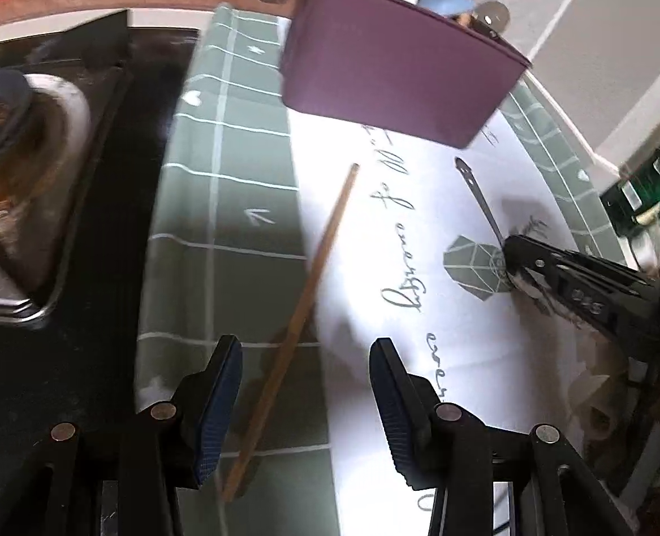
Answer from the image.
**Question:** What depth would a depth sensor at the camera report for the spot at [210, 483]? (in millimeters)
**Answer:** 112 millimetres from the camera.

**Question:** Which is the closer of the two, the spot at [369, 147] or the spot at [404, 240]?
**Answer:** Going with the spot at [404, 240].

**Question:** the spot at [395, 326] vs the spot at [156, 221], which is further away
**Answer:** The spot at [395, 326] is deeper.

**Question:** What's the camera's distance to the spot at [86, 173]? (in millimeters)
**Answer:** Roughly 149 millimetres.

